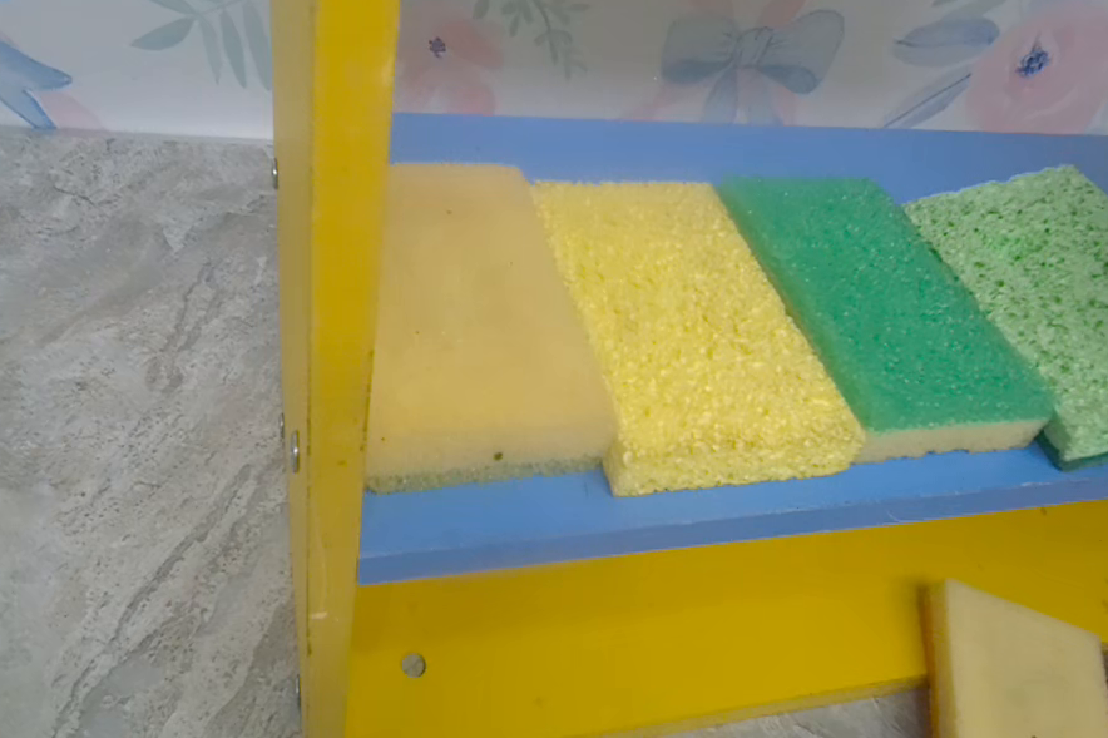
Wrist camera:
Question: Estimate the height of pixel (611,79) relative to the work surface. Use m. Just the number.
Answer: 0.042

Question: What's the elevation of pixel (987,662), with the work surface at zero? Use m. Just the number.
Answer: 0.030

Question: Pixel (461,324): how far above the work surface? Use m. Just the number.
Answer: 0.163

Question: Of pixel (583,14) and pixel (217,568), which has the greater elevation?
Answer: pixel (583,14)

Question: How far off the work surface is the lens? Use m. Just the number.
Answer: 0.321

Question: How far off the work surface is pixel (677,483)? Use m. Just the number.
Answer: 0.147

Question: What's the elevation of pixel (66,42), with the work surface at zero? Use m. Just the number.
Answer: 0.040

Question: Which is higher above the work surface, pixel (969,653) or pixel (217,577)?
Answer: pixel (969,653)

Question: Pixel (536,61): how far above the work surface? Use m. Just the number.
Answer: 0.051

